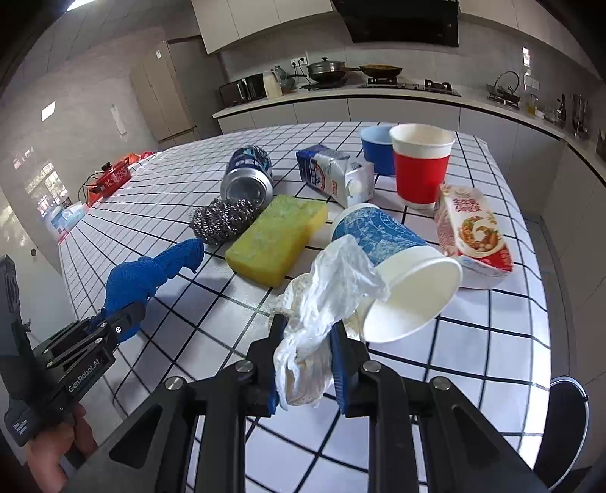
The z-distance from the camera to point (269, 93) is 1521 mm.
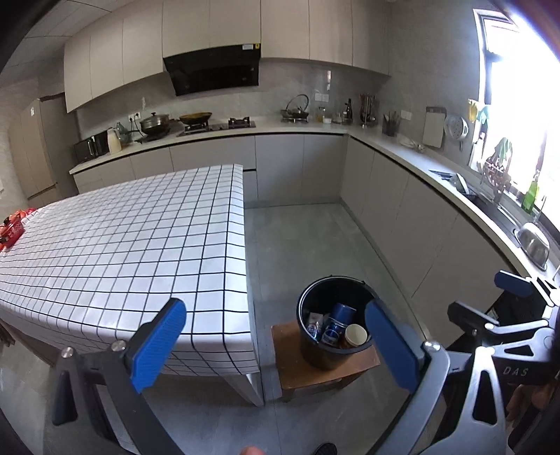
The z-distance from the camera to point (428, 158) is 1221 mm.
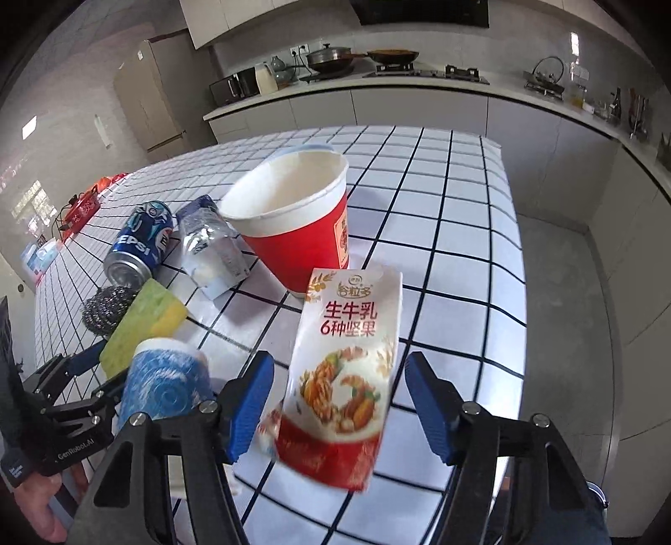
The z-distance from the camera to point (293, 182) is 150 mm.
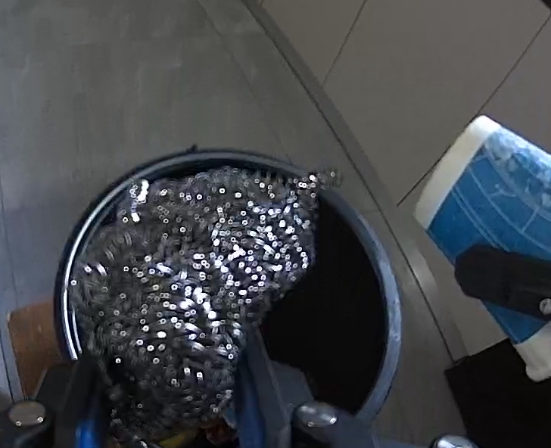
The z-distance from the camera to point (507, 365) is 932 mm.
